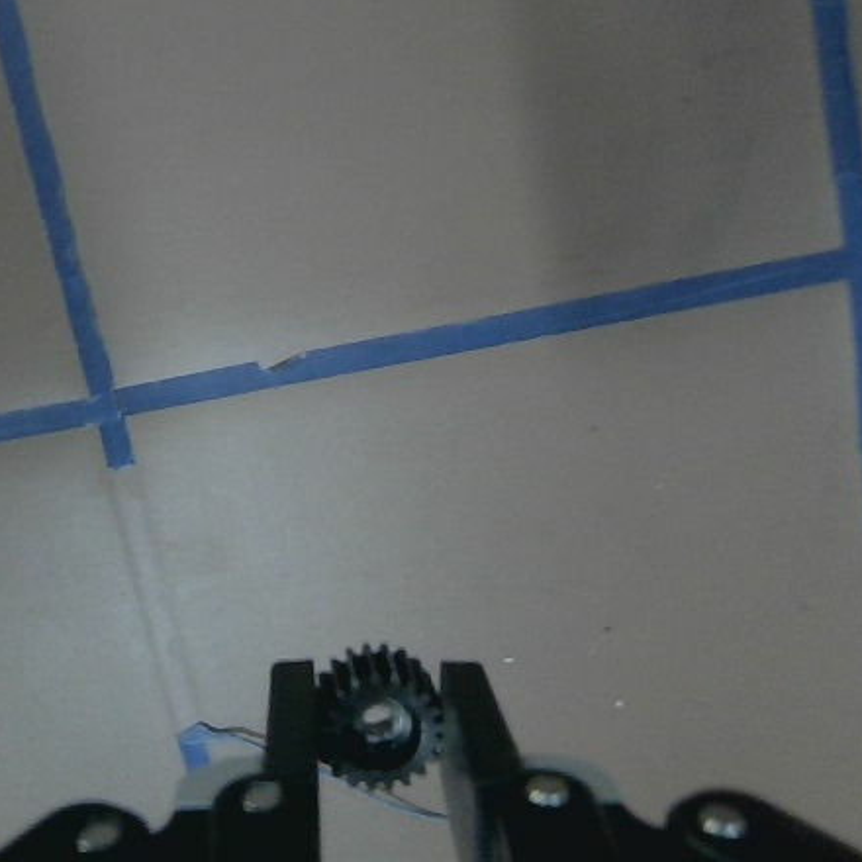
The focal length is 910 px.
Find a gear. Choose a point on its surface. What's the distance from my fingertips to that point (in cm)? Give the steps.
Where the fingertips would meet: pixel (376, 719), depth: about 16.0 cm
Gear: pixel (381, 719), depth: about 14.1 cm
Forward = object depth - fingertip depth = 14.1 - 16.0 = -1.9 cm
Right of the fingertips: about -0.1 cm
Down from the fingertips: about -0.7 cm
Distance = sqrt(forward^2 + right^2 + down^2) = sqrt((-1.9)^2 + (-0.1)^2 + (-0.7)^2) = 2.0 cm
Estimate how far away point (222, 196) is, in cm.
29.3
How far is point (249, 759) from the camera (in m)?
0.12
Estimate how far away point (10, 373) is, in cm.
31.2
